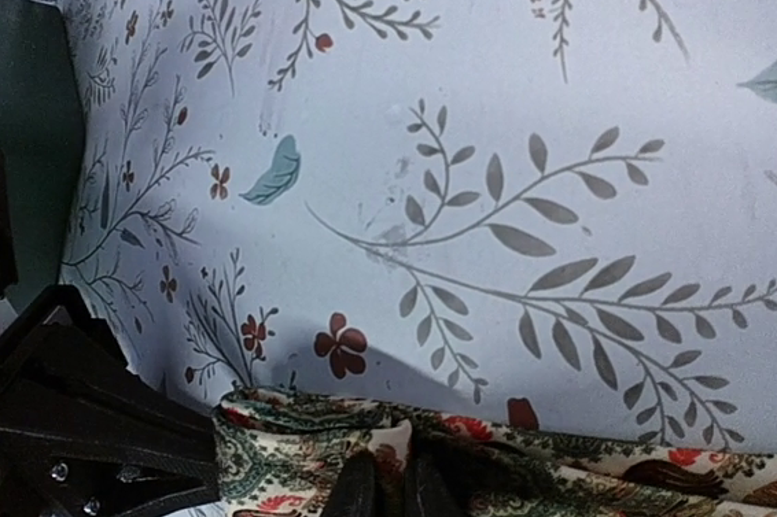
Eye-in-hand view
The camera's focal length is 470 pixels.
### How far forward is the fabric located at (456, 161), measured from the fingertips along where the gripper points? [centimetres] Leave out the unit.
2.7

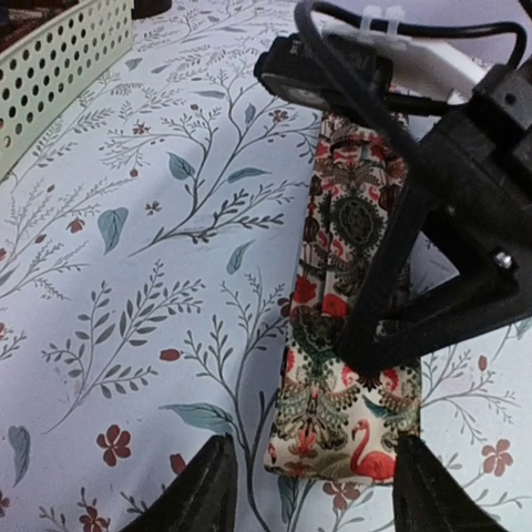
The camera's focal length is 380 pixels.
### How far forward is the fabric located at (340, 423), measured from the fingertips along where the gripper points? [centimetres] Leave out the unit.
2.0

